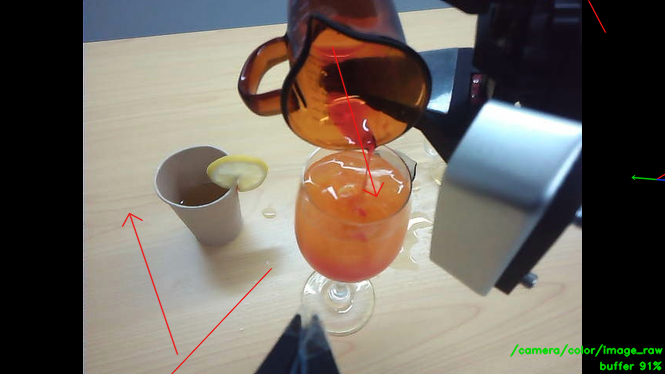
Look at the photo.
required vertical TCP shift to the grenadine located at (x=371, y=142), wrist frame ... 2 cm up
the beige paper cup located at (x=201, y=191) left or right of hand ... left
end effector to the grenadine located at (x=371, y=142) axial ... 9 cm
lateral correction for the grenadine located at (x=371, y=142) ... 2 cm right
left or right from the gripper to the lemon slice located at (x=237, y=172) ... left
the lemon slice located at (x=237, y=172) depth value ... 33 cm
